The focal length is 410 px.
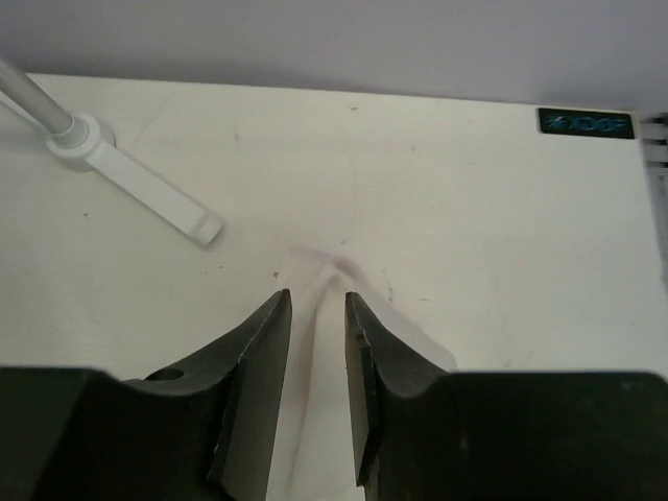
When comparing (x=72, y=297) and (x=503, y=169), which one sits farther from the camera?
(x=503, y=169)

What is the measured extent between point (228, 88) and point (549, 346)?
43.4 centimetres

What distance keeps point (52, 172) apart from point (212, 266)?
0.206 meters

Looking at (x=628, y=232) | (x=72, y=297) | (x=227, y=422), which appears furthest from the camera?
(x=628, y=232)

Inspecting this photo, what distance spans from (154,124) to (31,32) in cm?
15.3

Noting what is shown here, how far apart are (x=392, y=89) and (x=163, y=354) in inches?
14.57

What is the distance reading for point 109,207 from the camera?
0.418 meters

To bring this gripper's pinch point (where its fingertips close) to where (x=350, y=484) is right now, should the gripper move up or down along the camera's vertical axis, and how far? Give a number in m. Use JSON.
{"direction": "down", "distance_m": 0.179}

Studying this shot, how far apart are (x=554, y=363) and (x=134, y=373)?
15.38 inches

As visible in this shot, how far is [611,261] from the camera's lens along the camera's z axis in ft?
1.350

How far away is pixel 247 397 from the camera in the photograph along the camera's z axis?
3.08 inches

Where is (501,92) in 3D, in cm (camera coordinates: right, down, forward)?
(18.8, -18.5, 45.6)

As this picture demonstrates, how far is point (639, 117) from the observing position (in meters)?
0.472

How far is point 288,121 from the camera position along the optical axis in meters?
0.451

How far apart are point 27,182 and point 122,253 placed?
13.6cm

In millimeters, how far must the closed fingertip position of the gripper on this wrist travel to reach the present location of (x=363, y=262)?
260

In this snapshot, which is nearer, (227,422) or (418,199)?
(227,422)

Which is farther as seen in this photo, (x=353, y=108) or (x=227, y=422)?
(x=353, y=108)

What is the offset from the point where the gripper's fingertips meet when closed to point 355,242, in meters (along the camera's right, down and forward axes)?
(0.027, -0.031, 0.263)

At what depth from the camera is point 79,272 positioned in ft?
1.305

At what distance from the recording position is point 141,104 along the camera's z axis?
0.453 m

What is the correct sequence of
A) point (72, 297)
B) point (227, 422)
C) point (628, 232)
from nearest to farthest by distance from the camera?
point (227, 422) → point (72, 297) → point (628, 232)

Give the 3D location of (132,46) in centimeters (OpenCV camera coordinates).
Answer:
(-21.7, -22.6, 43.4)

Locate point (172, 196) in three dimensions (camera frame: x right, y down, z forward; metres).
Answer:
(-0.159, -0.059, 0.401)

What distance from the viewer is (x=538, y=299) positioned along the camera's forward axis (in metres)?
0.399

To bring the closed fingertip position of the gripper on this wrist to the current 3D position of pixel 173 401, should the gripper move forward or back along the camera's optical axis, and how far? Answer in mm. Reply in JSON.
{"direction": "back", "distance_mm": 105}

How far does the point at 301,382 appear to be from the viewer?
0.372 meters
